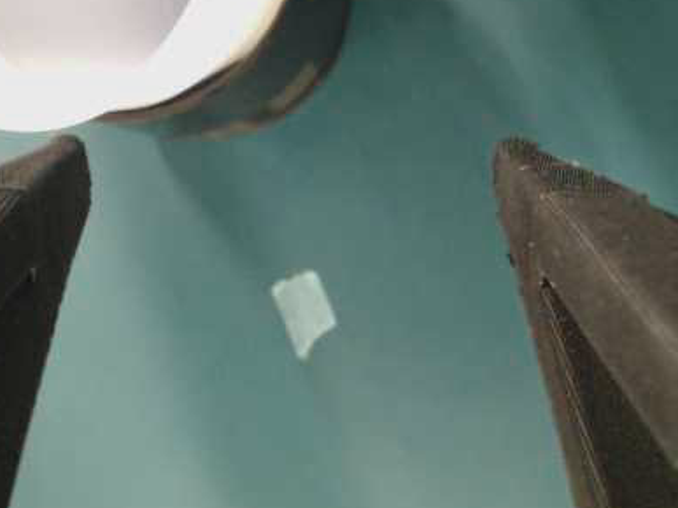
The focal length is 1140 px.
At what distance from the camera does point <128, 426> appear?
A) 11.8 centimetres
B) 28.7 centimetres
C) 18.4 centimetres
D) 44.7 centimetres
B)
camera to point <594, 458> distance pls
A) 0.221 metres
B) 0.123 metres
B)
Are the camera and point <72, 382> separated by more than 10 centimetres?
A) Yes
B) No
A)
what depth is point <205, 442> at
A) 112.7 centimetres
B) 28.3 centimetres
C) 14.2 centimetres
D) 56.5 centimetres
B)
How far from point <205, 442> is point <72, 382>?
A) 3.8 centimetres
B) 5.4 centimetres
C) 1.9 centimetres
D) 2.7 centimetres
A)
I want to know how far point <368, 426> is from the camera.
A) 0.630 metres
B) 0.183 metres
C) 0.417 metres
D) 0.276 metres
D)
